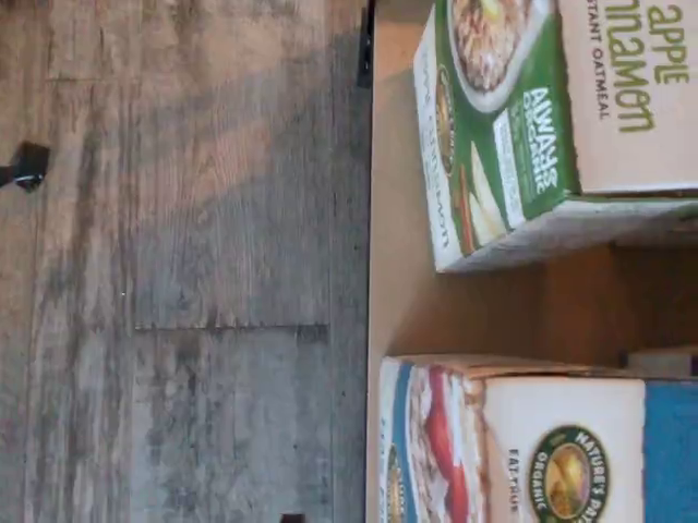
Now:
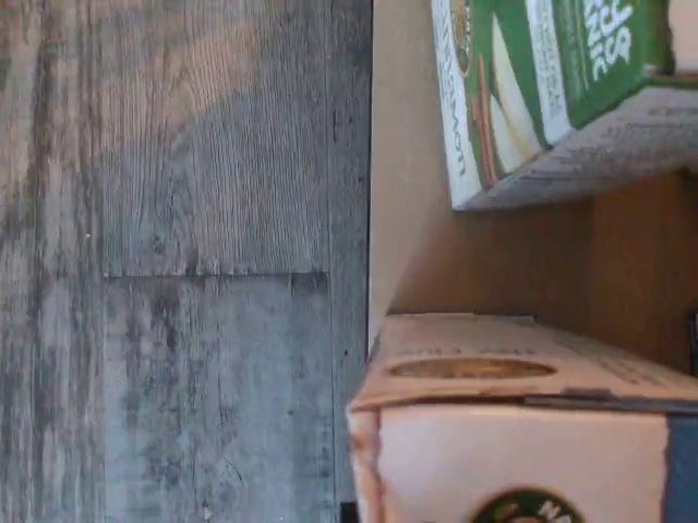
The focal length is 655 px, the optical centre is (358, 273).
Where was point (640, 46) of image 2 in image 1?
[562, 179]
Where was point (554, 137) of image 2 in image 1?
[514, 224]
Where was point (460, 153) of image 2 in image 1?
[444, 229]
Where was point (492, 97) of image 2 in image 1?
[471, 193]
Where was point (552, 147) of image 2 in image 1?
[513, 230]
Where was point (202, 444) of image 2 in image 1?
[216, 475]
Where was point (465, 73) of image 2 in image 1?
[449, 174]
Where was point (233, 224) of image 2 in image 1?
[248, 285]
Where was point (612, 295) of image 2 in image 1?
[561, 341]
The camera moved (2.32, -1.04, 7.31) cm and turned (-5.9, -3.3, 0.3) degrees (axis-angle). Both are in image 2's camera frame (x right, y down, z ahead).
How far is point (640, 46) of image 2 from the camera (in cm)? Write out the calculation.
Same point in image 1: (562, 179)
Lens distortion: small
Without the rotation = (562, 179) rotated by (5.9, 3.3, -0.3) degrees = (608, 105)
Parallax in y = 105 - 46 = 59 px
Pixels from centre = 105 - 273 = -168 px
Depth = (focal length * move down - pixels from centre * move ahead) / parallax = (655 * (-1.04) - (-168) * 7.31) / 59 = (-681.2 - (-1228.08)) / 59 = 546.88 / 59 = 9.3 cm
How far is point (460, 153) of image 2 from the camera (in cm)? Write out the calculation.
Same point in image 1: (444, 229)
Lens distortion: small
Without the rotation = (444, 229) rotated by (5.9, 3.3, -0.3) degrees = (484, 159)
Parallax in x = 484 - 460 = 24 px
Pixels from centre = 484 - 358 = 126 px
Depth = (focal length * move right - pixels from centre * move ahead) / parallax = (655 * 2.32 - 126 * 7.31) / 24 = (1519.6 - 921.06) / 24 = 598.54 / 24 = 24.9 cm
